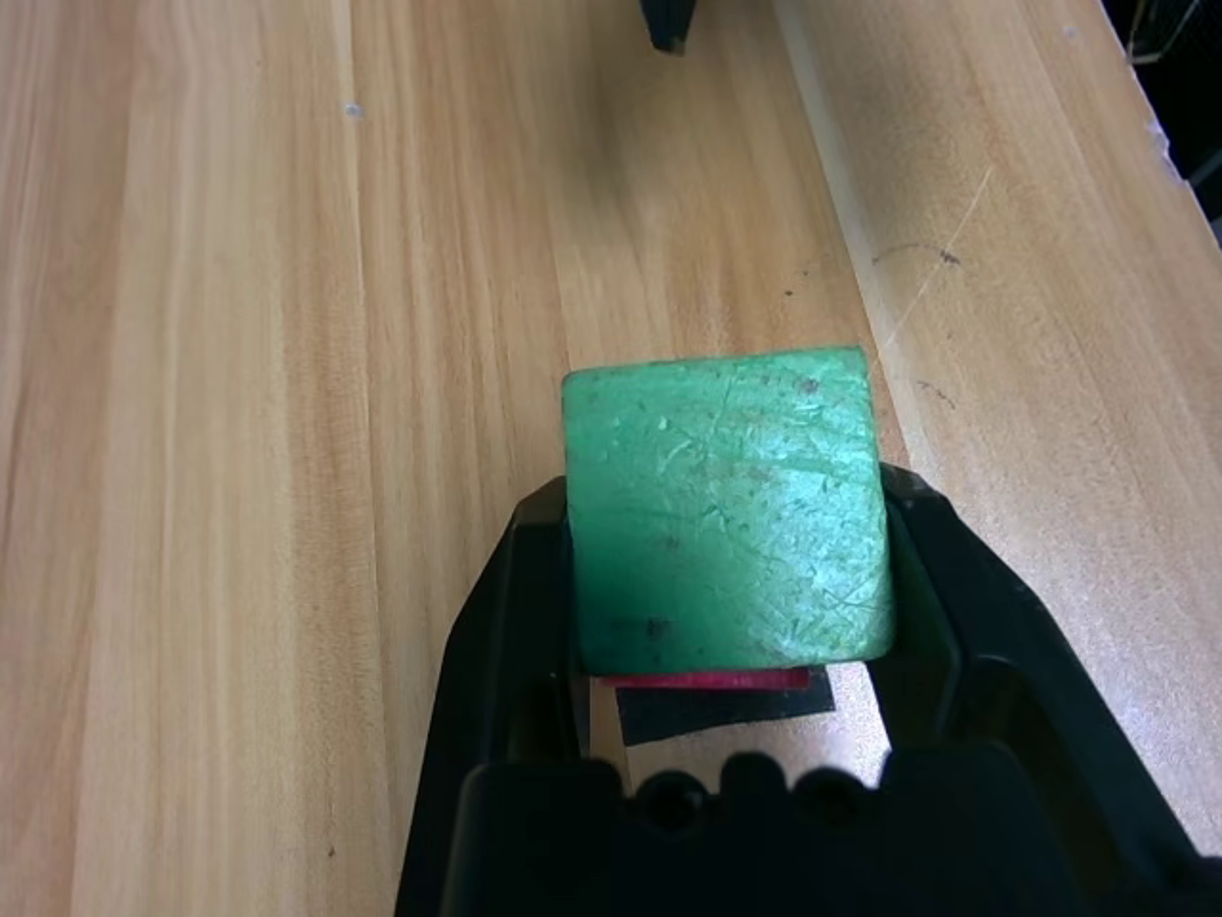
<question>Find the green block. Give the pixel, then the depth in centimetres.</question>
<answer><726, 507>, 9.8 cm</answer>
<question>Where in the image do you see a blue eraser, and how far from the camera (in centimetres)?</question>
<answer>no blue eraser in this image</answer>
